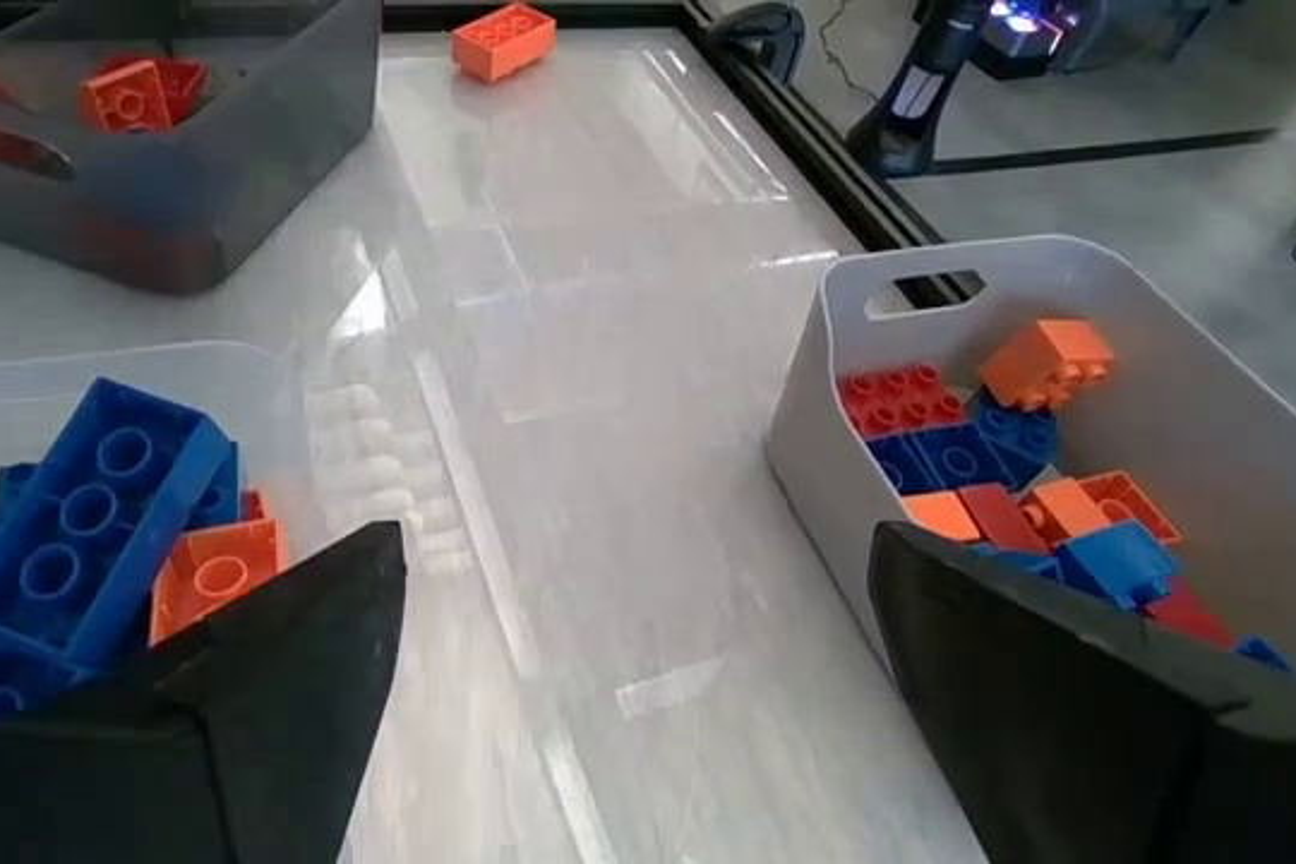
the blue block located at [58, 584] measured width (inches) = 1.5
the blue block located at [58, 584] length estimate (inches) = 2.5
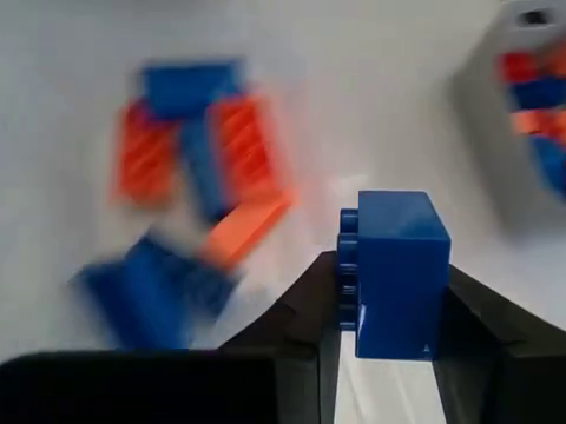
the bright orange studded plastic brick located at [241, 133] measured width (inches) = 1.2
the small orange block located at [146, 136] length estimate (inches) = 2.2
